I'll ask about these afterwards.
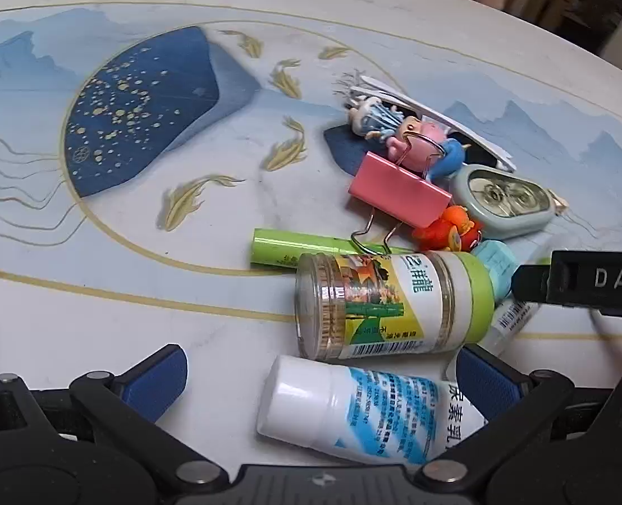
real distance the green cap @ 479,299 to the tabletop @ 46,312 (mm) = 196
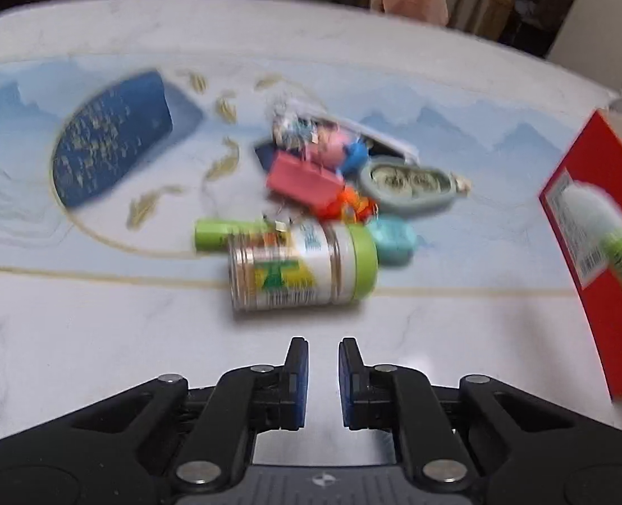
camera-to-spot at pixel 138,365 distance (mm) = 212
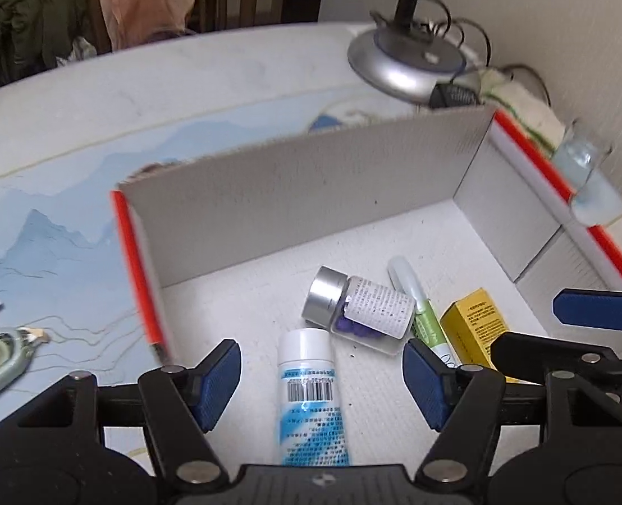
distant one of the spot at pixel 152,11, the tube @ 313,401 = spot at pixel 152,11
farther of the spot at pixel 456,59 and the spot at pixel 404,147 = spot at pixel 456,59
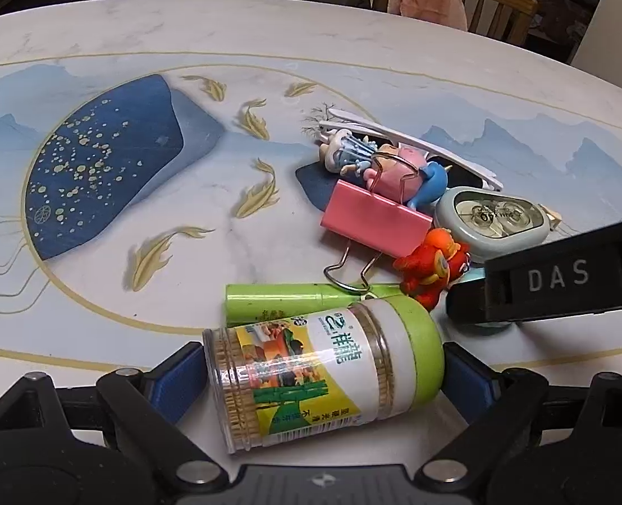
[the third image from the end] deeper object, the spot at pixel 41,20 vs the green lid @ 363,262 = spot at pixel 41,20
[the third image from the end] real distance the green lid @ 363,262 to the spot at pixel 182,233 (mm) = 122
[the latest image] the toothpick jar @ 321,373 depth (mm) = 123
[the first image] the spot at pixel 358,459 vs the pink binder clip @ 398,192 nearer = spot at pixel 358,459
